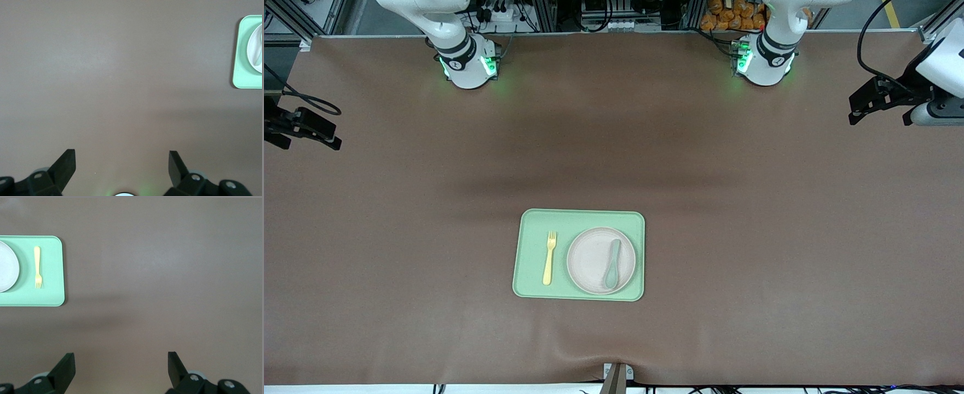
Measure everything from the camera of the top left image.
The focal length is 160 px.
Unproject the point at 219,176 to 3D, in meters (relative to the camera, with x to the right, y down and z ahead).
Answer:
(0.378, 0.330, 0.677)

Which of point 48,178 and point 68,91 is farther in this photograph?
point 68,91

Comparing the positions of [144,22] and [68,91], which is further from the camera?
[68,91]

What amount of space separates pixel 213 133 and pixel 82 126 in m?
0.543

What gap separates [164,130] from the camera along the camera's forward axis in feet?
2.149

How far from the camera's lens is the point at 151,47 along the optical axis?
0.607 meters

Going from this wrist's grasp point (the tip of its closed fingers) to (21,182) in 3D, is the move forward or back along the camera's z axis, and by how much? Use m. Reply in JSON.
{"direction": "back", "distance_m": 0.057}

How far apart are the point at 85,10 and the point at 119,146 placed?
55.7 cm

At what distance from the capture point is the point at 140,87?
63.2cm

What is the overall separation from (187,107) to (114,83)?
0.304 metres

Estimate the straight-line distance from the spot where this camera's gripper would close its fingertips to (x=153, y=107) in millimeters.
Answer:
489

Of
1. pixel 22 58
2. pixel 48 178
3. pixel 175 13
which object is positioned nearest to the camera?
pixel 48 178

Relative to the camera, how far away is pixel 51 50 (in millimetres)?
619

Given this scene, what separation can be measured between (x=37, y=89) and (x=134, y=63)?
410 millimetres

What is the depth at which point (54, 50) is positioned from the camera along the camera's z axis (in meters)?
0.619

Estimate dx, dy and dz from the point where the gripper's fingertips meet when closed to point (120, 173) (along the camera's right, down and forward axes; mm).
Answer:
(-41, 262, 527)

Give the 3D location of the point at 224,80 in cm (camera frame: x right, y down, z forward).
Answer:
(36.2, -7.7, 61.8)

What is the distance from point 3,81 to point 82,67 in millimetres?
335

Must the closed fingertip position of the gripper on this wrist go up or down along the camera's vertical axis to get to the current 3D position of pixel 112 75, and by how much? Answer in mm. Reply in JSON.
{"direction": "up", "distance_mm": 157}

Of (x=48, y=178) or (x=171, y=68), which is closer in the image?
(x=48, y=178)

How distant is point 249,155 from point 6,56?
3.524 feet

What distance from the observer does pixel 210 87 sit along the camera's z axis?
0.623 meters

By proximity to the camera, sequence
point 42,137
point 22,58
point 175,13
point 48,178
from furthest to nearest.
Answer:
point 42,137
point 22,58
point 175,13
point 48,178

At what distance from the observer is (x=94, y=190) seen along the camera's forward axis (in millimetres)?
707

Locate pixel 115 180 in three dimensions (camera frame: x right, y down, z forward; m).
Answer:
(-0.072, 0.356, 0.696)

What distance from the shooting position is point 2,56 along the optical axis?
628mm

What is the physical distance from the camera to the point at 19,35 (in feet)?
2.010
